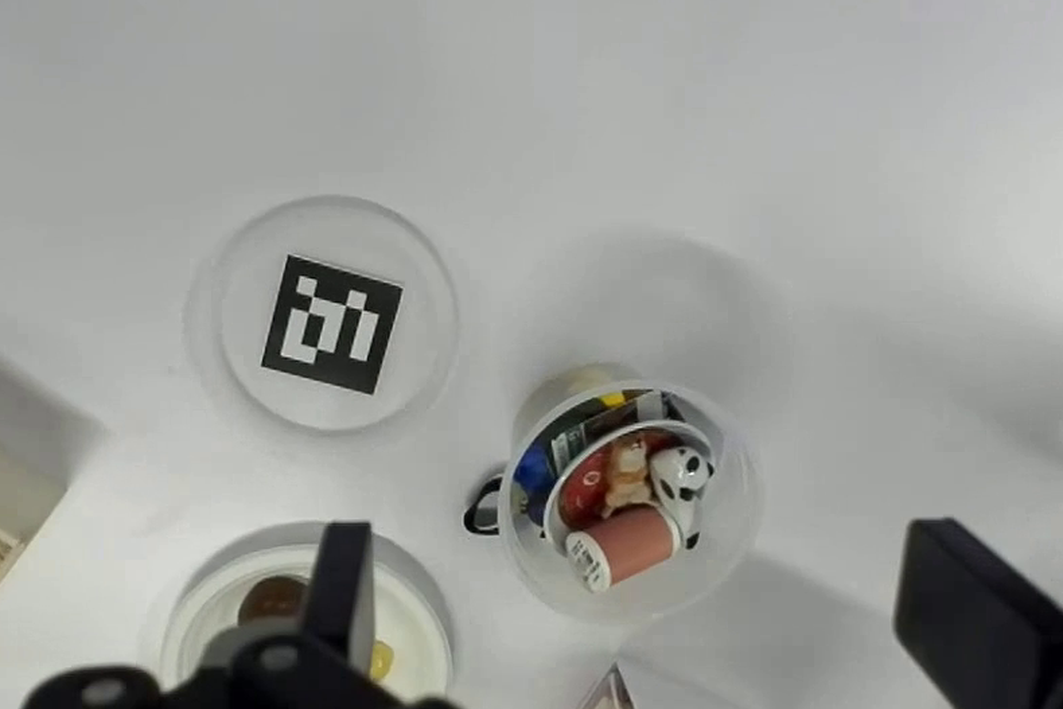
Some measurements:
**If we want the round translucent plastic lid and the reddish roll less likely to touch, which way should the reddish roll be nudged sideways in the picture, left or right?**
right

**If the round translucent plastic lid were dragged vertically to the bottom of the photo, would the bottom-left quarter contain it?**
yes

